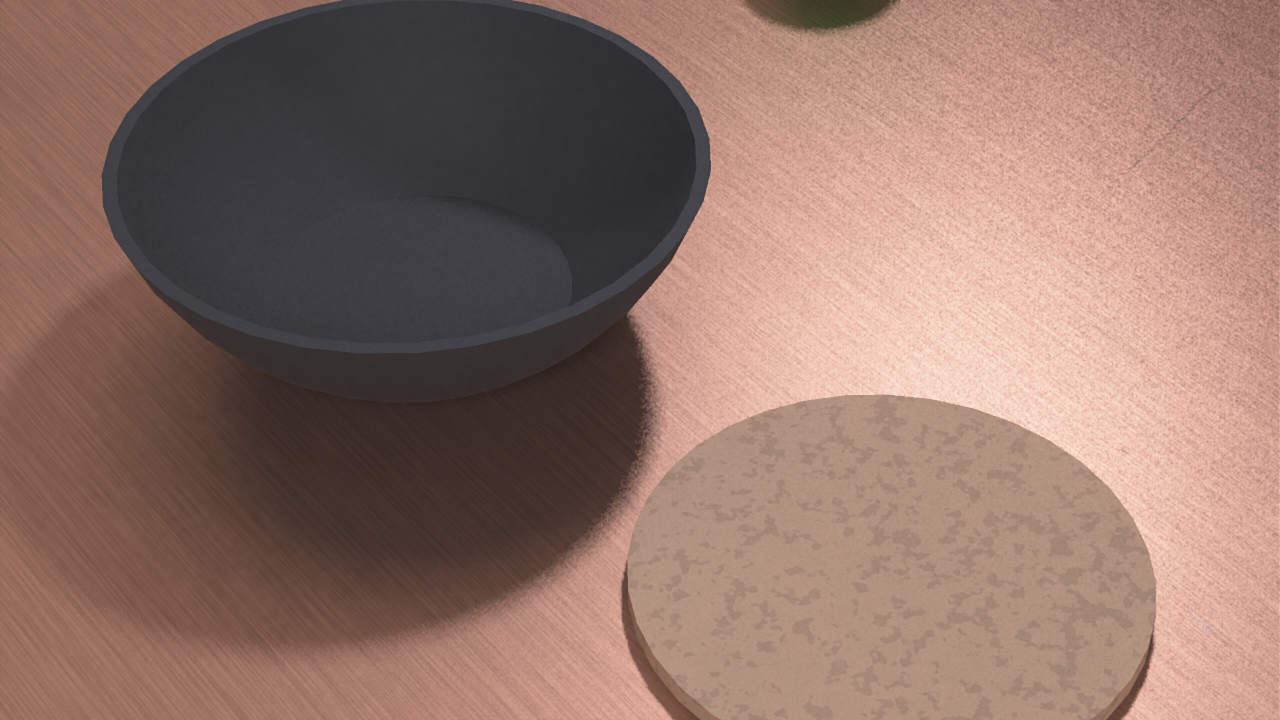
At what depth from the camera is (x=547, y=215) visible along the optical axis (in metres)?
0.541

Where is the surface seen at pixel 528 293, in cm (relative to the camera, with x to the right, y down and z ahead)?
(-2.4, -1.4, 52.4)

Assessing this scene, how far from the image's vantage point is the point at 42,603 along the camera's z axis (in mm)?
461

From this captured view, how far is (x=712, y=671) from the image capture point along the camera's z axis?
0.443 m

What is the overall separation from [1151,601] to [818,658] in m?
0.064

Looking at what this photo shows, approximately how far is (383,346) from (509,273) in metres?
0.076

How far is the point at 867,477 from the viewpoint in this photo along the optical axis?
1.578ft

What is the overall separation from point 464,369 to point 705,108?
0.462ft

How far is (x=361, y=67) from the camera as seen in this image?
1.802ft

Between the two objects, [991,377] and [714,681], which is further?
[991,377]

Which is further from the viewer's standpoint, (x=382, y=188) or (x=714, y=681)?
(x=382, y=188)

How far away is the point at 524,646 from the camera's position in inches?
17.83

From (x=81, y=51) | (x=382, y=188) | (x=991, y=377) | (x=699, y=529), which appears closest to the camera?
(x=699, y=529)

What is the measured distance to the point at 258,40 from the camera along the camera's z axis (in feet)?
1.765

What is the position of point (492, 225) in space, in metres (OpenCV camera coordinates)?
(-0.032, -0.029, 0.542)

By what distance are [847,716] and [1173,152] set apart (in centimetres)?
19.4

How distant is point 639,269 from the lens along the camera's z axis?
475 millimetres

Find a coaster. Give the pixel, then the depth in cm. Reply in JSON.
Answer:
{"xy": [889, 570], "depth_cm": 46.2}
